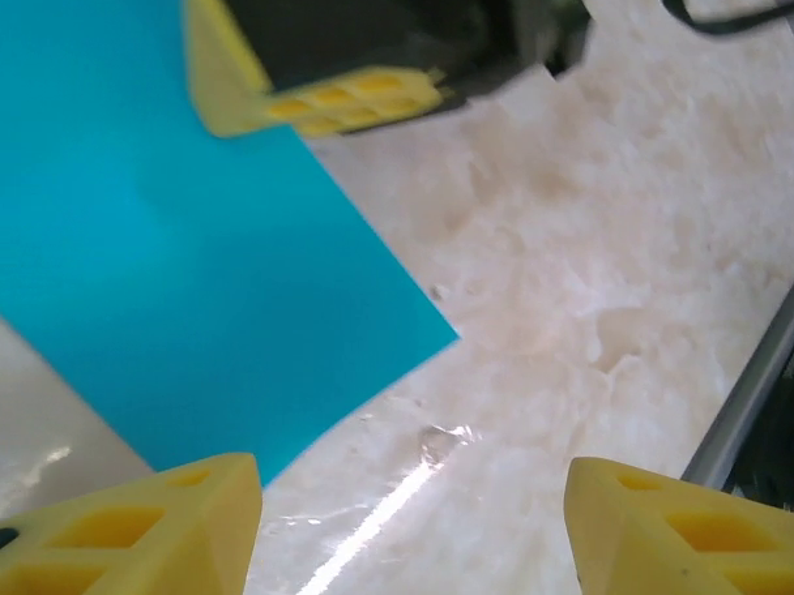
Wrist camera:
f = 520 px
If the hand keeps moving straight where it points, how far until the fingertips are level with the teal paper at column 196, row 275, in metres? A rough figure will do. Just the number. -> 0.08
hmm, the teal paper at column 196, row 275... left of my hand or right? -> left
